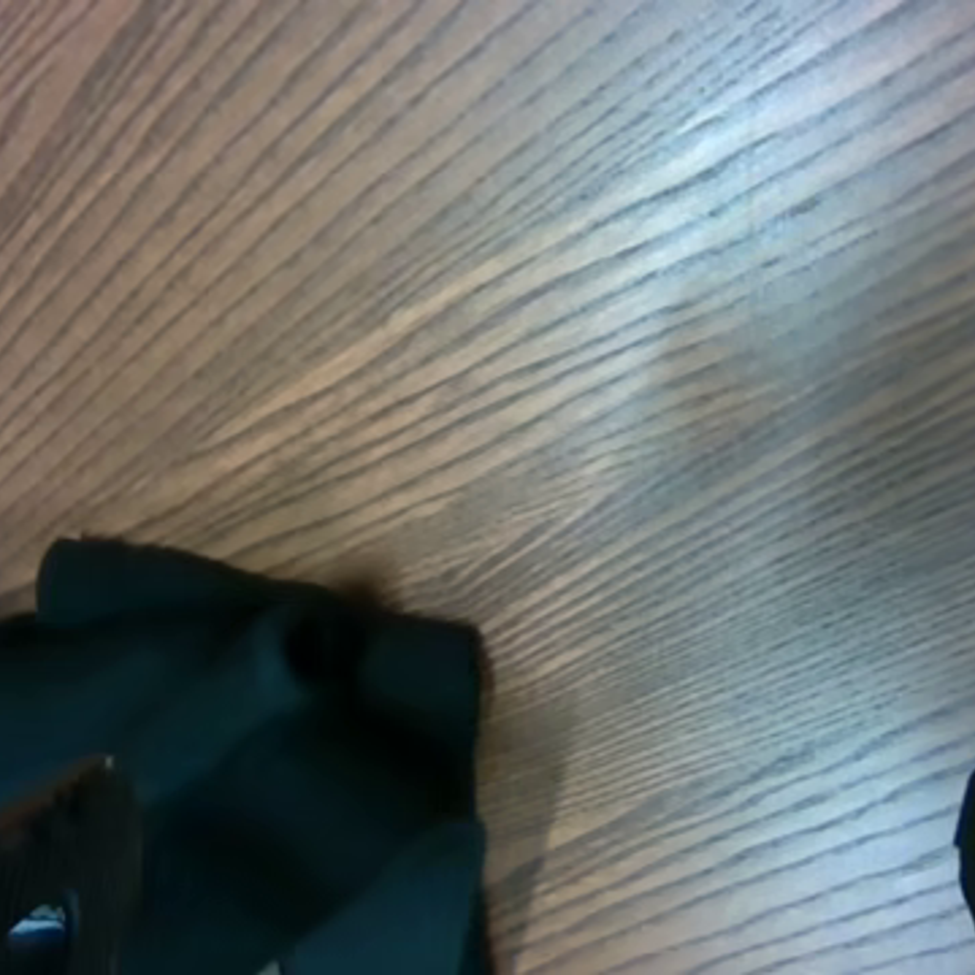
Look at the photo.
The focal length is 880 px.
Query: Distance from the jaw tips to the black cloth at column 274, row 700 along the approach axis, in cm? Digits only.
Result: 14.6
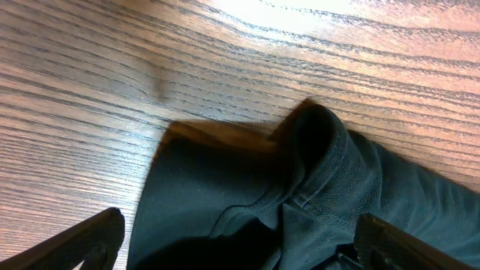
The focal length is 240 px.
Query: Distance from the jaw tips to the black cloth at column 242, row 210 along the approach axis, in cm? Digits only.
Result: 4.2
